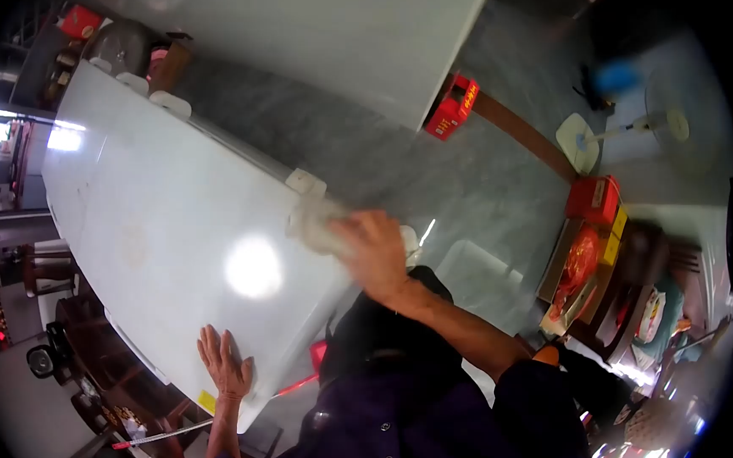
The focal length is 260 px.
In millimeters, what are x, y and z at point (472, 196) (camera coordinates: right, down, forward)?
(558, -171, 1288)

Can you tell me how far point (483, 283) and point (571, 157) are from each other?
96.5 centimetres

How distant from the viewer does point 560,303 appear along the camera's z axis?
1.07 meters

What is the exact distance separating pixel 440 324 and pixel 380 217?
17.6 cm

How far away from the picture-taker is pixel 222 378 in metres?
0.41

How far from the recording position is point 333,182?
1.23 m

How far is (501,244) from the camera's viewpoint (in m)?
1.37

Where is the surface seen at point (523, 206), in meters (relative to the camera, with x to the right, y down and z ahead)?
(0.892, -0.129, 1.279)

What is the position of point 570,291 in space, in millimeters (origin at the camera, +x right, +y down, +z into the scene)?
(1101, 319, 1057)

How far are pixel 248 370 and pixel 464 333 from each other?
42.0 centimetres

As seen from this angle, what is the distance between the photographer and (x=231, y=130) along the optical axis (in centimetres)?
125.4

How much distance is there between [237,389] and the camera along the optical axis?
41.4 centimetres

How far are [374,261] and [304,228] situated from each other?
4.47 inches

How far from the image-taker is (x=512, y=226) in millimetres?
1323

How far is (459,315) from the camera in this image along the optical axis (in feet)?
1.16

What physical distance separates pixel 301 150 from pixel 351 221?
97.6cm

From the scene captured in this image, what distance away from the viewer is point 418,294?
0.36m
